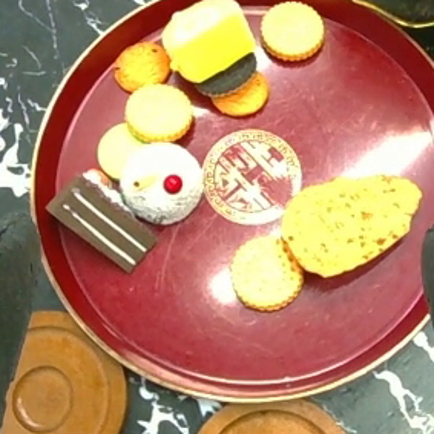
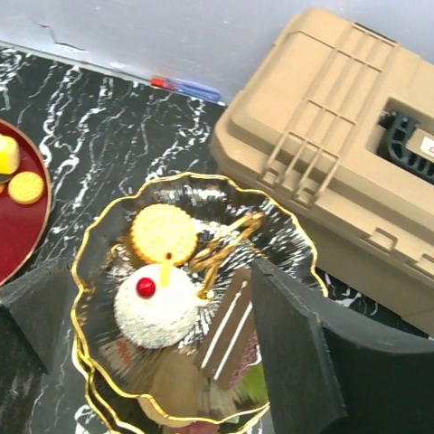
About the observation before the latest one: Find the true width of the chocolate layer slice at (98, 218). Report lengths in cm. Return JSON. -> {"value_cm": 3.4}
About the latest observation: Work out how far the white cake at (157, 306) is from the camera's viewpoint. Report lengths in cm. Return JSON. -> {"value_cm": 24.1}
